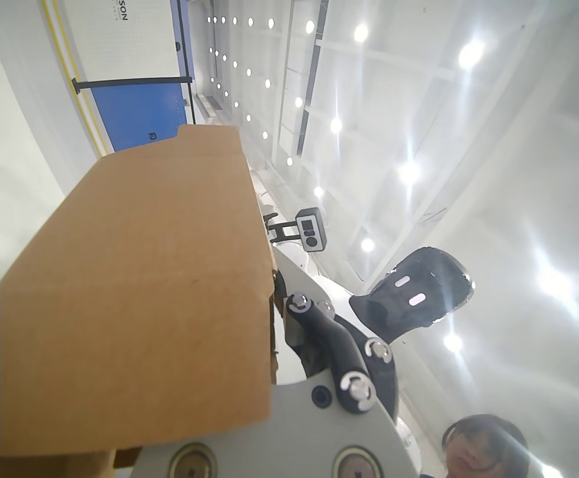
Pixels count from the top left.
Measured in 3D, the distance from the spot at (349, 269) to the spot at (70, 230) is 5.90 metres.
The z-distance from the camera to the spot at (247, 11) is 5.47 metres.
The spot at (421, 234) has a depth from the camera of 4.19 metres.
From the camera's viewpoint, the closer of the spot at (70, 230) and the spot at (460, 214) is the spot at (70, 230).
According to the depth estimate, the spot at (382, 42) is 3.67 metres from the camera.
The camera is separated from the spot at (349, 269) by 5.59 metres.
